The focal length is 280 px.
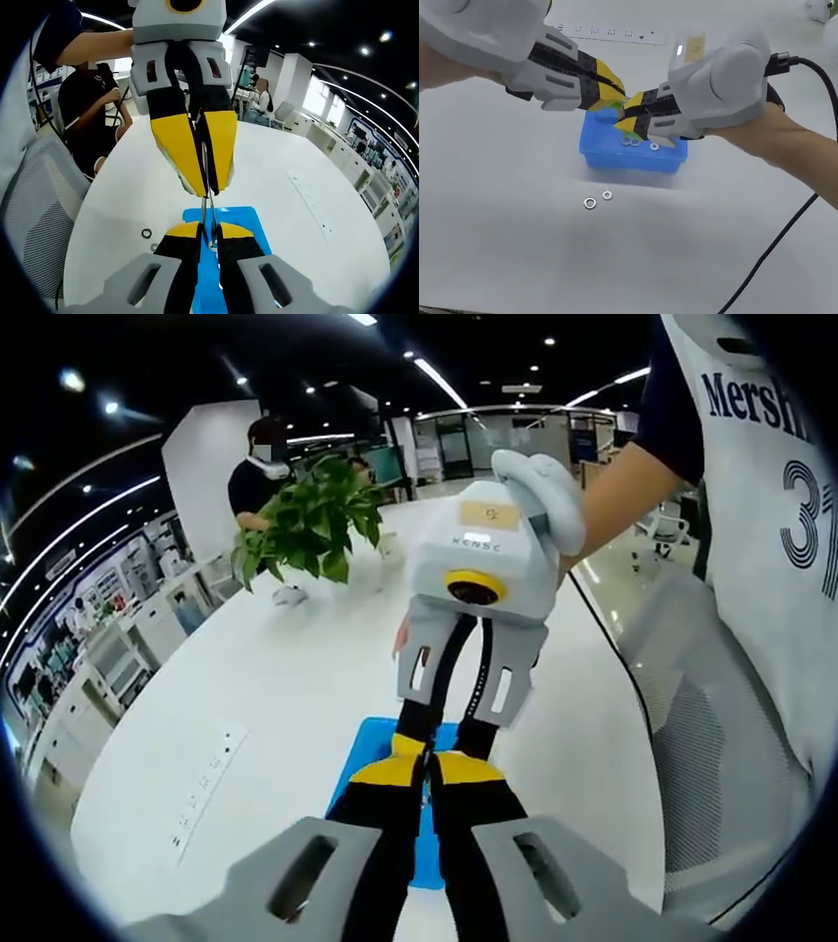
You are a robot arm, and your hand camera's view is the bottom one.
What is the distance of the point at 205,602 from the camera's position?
8.386ft

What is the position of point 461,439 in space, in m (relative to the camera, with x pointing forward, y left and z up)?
(5.179, -0.851, 4.390)

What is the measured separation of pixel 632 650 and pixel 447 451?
662.8 centimetres

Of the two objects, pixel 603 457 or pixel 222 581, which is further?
pixel 603 457

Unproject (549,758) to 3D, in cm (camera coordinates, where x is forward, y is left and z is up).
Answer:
(26.2, -13.9, -14.2)

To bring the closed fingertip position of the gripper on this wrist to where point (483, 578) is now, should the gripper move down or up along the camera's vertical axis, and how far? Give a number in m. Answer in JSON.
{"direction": "up", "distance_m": 0.079}

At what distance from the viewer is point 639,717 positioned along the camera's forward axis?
0.262m

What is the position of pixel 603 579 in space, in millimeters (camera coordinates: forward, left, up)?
(1943, -1496, 425)

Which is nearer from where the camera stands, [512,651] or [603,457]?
[512,651]

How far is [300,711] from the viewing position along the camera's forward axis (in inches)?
15.19

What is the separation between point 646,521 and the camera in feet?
5.204

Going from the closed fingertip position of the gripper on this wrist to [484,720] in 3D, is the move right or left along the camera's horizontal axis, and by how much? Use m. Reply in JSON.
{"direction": "right", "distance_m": 0.030}

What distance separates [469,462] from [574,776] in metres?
6.679

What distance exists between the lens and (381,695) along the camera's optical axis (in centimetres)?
38.9

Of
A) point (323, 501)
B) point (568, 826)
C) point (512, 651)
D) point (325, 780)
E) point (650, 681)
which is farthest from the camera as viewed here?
point (323, 501)

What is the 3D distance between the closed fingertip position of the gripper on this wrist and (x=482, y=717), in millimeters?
44

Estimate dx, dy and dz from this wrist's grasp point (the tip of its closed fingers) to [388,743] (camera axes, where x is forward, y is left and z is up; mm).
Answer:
(197, 47, -78)

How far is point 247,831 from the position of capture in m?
0.222

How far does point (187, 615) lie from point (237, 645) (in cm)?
291.8

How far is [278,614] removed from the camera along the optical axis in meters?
0.677

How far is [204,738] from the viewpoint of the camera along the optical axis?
0.351 m

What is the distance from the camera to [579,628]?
0.422 m

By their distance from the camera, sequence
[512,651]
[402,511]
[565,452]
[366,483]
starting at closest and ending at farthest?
[512,651]
[366,483]
[402,511]
[565,452]

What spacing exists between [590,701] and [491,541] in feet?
1.001

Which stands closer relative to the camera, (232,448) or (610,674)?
(610,674)

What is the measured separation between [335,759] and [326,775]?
25 mm

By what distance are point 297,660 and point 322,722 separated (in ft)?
0.587
